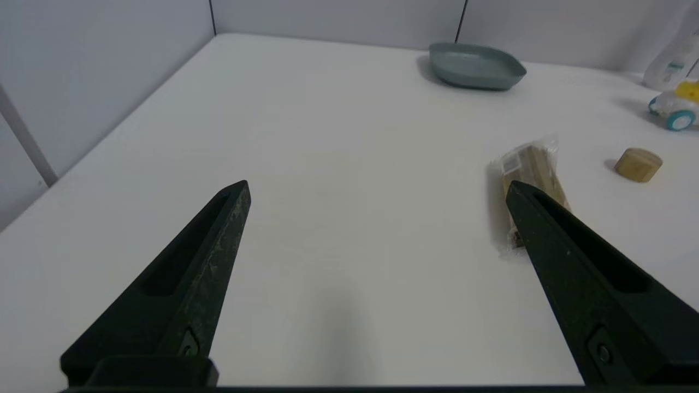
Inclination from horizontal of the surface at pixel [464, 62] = 6 degrees
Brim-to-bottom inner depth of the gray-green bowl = 1.6 centimeters
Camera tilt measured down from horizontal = 40 degrees
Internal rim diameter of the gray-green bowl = 12.9 centimeters
